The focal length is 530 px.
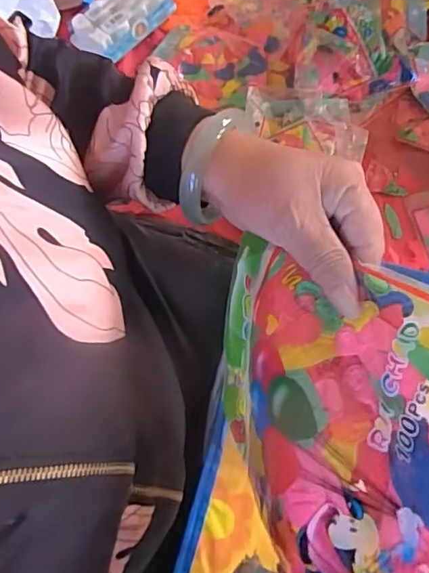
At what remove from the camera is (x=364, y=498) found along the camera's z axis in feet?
0.83

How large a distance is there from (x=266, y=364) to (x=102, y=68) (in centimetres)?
23.2

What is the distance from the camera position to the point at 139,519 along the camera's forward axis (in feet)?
1.02

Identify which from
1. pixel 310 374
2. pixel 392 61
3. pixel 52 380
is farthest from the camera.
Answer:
pixel 392 61

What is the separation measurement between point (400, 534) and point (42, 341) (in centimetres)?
17.6

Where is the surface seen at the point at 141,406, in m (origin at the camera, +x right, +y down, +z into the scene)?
(-0.039, 0.062, 0.305)

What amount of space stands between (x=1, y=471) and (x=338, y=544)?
14.7 centimetres

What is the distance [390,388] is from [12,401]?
0.538 feet

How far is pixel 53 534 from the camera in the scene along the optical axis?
23.3 cm

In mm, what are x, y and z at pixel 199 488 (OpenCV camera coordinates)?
(-10, 138, 406)

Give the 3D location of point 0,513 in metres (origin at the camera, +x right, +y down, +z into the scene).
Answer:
(-0.081, 0.084, 0.224)

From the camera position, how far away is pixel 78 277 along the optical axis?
0.27 meters

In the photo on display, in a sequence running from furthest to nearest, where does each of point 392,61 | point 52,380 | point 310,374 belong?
point 392,61 → point 310,374 → point 52,380

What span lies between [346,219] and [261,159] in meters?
0.06

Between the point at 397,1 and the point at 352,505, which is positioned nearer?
the point at 352,505

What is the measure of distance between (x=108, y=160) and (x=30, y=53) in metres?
0.11

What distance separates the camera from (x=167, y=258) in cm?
45.2

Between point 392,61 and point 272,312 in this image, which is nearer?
point 272,312

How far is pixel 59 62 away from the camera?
34.3 cm

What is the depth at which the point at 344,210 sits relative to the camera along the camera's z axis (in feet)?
0.91

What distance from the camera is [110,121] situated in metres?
0.32

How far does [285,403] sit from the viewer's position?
0.28 meters

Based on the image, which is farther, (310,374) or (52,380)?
(310,374)
